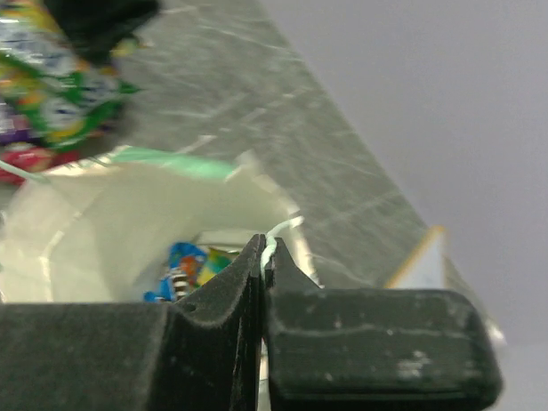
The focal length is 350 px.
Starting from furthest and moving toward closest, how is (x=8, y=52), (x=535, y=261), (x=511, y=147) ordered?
(x=535, y=261) → (x=511, y=147) → (x=8, y=52)

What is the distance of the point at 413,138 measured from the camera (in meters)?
0.618

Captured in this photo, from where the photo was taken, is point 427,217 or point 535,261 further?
point 427,217

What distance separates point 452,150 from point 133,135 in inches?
19.94

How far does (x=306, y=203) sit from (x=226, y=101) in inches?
8.51

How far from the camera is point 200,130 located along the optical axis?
0.543m

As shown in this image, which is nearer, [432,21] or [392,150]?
[432,21]

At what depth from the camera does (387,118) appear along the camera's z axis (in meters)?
0.634

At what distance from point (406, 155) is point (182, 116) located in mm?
405

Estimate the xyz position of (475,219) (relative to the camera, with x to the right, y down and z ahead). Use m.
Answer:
(0.363, 0.025, 0.618)

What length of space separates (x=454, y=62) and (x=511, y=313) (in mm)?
492

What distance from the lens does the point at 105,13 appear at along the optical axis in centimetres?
33.2

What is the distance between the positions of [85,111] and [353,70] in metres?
0.446

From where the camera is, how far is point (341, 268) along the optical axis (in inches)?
22.87

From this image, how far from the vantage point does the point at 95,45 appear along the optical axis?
1.120 feet

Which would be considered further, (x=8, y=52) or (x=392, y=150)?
(x=392, y=150)

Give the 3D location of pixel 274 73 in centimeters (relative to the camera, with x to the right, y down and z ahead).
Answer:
(0.1, -24.8, 65.3)

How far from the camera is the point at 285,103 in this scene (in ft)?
2.101

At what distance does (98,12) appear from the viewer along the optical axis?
12.94 inches

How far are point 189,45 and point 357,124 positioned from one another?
0.341 m

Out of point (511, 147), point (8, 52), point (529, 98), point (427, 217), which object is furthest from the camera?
point (427, 217)

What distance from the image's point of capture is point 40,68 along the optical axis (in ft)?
1.260

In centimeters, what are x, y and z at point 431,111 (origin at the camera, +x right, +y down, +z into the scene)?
(26.2, -15.6, 57.1)
